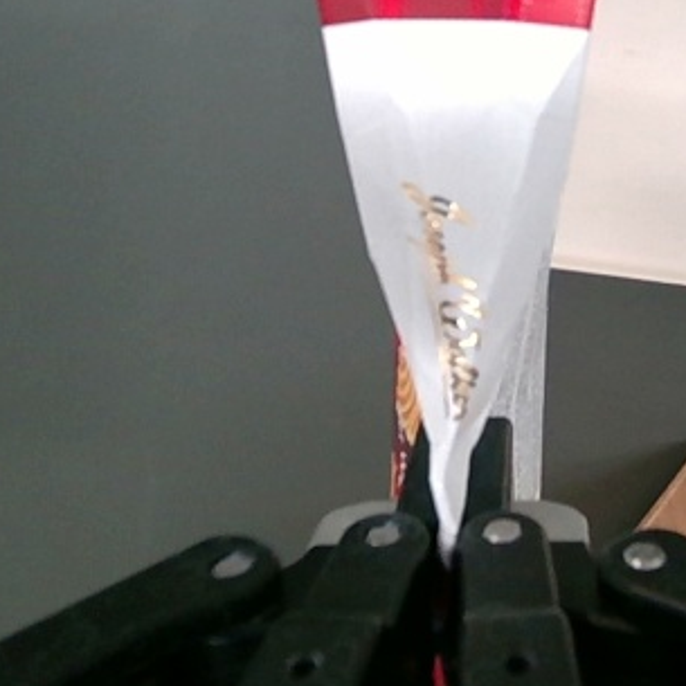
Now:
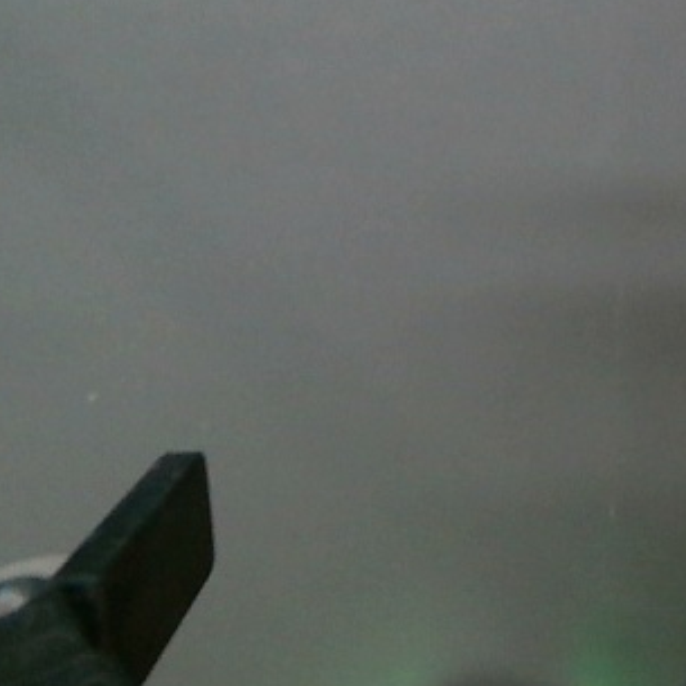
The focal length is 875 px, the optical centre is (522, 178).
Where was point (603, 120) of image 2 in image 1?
[150, 283]
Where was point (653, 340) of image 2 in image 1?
[187, 523]
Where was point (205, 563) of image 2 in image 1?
on the gripper
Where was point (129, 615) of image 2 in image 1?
on the gripper
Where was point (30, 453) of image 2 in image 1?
out of view
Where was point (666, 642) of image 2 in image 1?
out of view
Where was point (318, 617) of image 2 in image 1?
out of view
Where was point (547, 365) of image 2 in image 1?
[64, 535]
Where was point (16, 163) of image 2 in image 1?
out of view
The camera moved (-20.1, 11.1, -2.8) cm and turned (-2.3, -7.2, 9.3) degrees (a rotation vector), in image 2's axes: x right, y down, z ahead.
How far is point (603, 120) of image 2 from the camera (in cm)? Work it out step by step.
In image 1: (150, 283)
Lens distortion: small
Without the rotation = (150, 283) rotated by (2.3, 7.2, -9.3) degrees = (293, 291)
Disparity in x = 293 - 603 = -310 px
Pixels from centre = 293 - 522 = -229 px
Depth = (focal length × move right - pixels from centre × move ahead) / disparity = (875 × (-20.1) - (-229) × (-2.8)) / (-310) = (-17587.5 - 641.2) / (-310) = -18228.7 / (-310) = 58.8 cm
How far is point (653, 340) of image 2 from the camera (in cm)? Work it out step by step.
In image 1: (187, 523)
Lens distortion: small
Without the rotation = (187, 523) rotated by (2.3, 7.2, -9.3) degrees = (365, 510)
Disparity in x = 365 - 653 = -288 px
Pixels from centre = 365 - 522 = -157 px
Depth = (focal length × move right - pixels from centre × move ahead) / disparity = (875 × (-20.1) - (-157) × (-2.8)) / (-288) = (-17587.5 - 439.6) / (-288) = -18027.1 / (-288) = 62.6 cm
